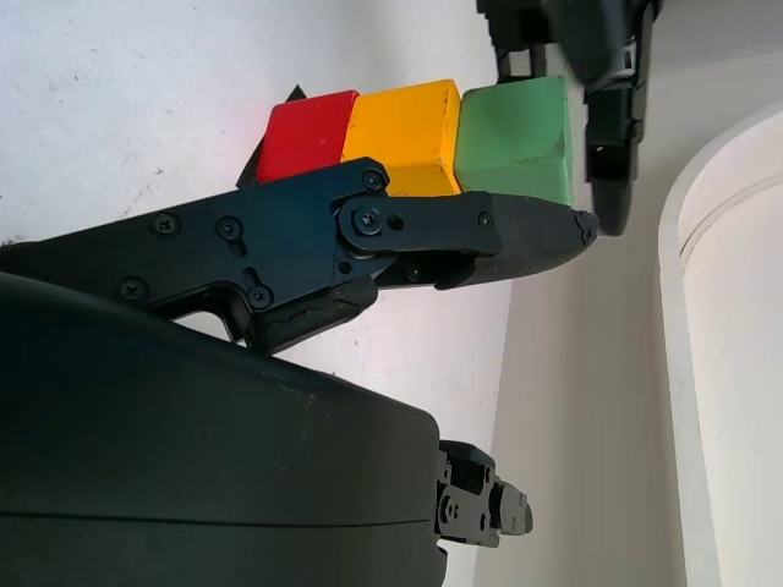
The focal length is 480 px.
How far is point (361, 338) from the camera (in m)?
0.35
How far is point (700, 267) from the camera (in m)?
0.96
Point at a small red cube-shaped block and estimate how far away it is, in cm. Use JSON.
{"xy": [306, 129], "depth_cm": 24.0}
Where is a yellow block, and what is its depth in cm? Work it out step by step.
Location: (404, 127)
Edges: (346, 139), (455, 138)
Size in the image = √((455 − 346)² + (139 − 138)²) = 109 px
Actual size ≈ 5.1 cm
Distance = focal length × actual size ÷ size in the image = 480 × 5.1 ÷ 109 = 22.5 cm
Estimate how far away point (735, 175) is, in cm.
100.8
